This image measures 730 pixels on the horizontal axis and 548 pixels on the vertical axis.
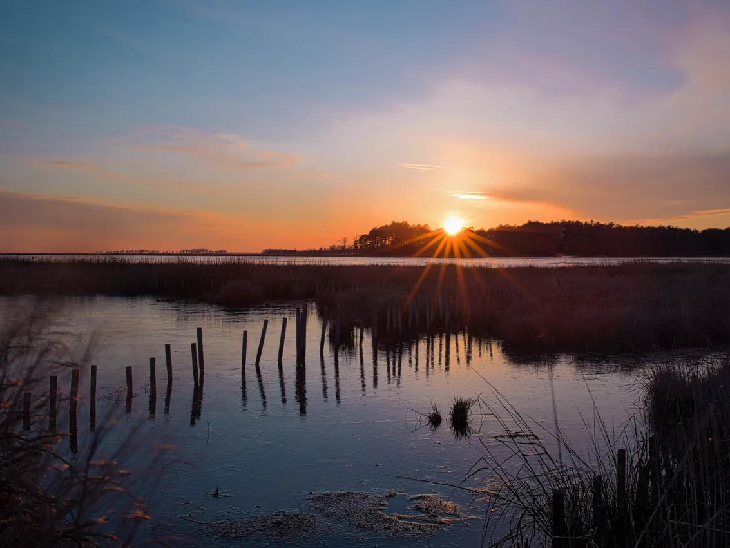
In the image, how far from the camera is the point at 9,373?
4.70 m

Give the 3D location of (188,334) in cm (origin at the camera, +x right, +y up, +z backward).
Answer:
(-656, -227, -2089)

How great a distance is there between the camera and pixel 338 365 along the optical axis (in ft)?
53.0

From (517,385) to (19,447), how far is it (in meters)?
11.6

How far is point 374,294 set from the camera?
29104 mm

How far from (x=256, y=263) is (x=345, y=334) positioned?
31.8 m

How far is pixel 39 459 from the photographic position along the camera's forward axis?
4307 mm

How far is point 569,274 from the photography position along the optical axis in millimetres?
42493

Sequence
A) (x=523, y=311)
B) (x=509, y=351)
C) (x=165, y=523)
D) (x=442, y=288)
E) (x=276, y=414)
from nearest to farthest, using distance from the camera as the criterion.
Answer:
(x=165, y=523)
(x=276, y=414)
(x=509, y=351)
(x=523, y=311)
(x=442, y=288)

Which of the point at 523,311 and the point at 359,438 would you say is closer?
the point at 359,438

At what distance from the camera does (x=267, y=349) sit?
18.3 meters

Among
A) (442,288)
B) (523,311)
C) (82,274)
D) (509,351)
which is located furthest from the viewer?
(442,288)

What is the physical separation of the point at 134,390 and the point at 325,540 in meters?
7.63

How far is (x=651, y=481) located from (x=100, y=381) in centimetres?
1161

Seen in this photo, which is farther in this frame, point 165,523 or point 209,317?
point 209,317

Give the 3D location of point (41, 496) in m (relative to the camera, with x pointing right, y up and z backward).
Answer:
(-1.95, -1.34, -3.37)

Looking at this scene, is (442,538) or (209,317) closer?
(442,538)

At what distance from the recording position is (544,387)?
13.5 metres

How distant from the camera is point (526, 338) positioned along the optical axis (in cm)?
2021

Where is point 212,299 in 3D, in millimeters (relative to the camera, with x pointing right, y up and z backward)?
(-9571, -1609, -35422)

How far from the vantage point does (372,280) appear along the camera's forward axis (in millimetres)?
39470

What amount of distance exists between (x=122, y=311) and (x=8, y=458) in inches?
1034

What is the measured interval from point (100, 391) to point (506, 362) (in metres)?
11.1
